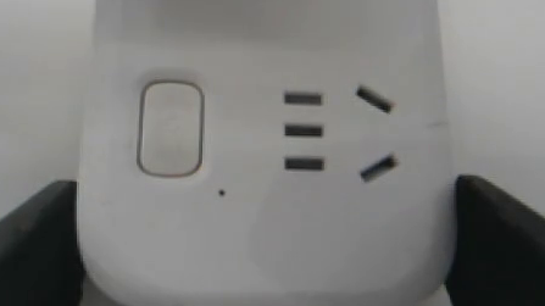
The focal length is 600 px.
Q: If the gripper has to reach the end switch, which way should it move vertically in the image, up or down?
A: up
Q: Tell me: which way should the gripper move sideways to avoid the end switch, left or right?
A: right
Q: What camera-frame translation would place the power strip seen at (x=262, y=226) exactly where the end switch seen at (x=171, y=128) is (left/right, up/down, forward/back)?
A: 0.6 in left, then 0.7 in up, then 0.1 in forward
